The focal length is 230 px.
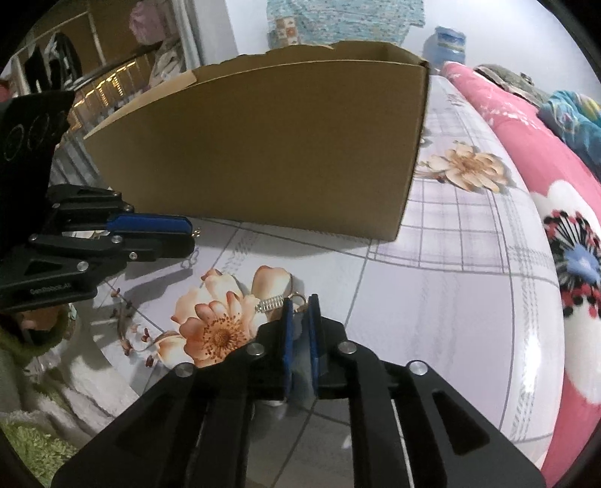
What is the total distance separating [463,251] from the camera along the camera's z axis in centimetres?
12.2

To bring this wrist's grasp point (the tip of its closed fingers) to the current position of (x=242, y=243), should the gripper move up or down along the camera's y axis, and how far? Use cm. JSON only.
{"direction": "up", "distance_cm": 4.0}

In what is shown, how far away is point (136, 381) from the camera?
110 millimetres

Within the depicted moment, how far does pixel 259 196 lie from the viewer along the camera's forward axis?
5.80 inches

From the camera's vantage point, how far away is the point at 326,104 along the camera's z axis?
0.084 m

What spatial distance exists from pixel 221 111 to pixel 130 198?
17.8 cm

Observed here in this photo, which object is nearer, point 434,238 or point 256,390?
point 256,390

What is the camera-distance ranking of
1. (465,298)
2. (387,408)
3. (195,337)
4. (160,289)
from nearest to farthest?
(387,408), (465,298), (195,337), (160,289)

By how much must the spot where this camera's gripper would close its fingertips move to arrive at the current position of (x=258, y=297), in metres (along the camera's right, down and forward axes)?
(-0.026, -0.006, 0.010)

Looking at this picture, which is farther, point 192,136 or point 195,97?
point 192,136

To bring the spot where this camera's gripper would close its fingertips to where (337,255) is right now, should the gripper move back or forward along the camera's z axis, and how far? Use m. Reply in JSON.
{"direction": "forward", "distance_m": 0.019}

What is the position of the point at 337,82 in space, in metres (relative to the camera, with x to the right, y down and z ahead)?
(0.016, -0.066, 0.073)

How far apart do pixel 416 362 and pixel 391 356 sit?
3.9 centimetres

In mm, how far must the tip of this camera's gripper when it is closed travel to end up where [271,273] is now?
33

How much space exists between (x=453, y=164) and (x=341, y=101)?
0.538ft

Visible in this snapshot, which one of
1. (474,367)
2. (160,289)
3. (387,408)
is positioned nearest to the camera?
(387,408)

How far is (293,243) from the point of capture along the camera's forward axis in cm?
16.0

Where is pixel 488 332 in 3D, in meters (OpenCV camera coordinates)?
(0.101, 0.045, 0.085)

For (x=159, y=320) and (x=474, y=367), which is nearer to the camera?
(x=474, y=367)

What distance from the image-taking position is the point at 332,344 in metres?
0.083

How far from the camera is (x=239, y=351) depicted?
0.258 feet

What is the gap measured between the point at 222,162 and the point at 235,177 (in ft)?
0.043

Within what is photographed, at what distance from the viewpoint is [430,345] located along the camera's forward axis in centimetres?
9.8

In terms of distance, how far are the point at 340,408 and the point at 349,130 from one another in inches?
5.17

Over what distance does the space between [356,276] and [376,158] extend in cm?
7.1

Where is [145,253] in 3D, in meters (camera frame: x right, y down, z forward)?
(-0.085, 0.003, 0.108)

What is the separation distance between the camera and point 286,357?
0.080m
